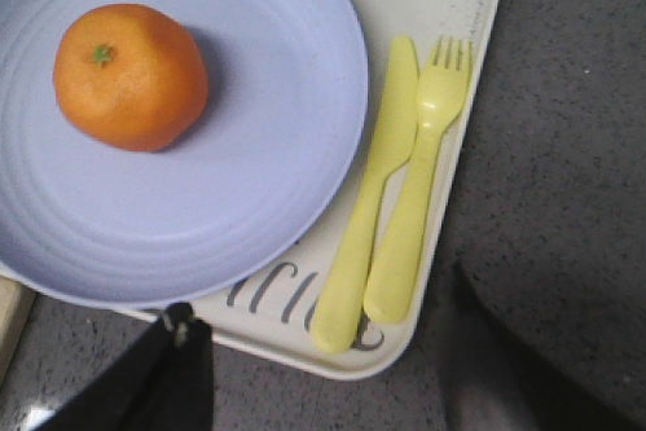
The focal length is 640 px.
Question: Hey, are your fingertips off to the left of the orange at (128, 69)?
Answer: nope

Question: Quick one: is the gripper right or left of the plate at (102, 227) in the frame?
Answer: right

Question: Compared to the plate at (102, 227), is the orange at (128, 69) down or up on screen?
Answer: up

Question: Quick check: if the gripper pushes 0.3 m straight ahead, do the fingertips go beyond the plate at (102, 227)?
Answer: yep

Question: Can you tell me whether moving the gripper 0.4 m forward would bring its fingertips beyond the orange at (128, 69)?
Answer: yep

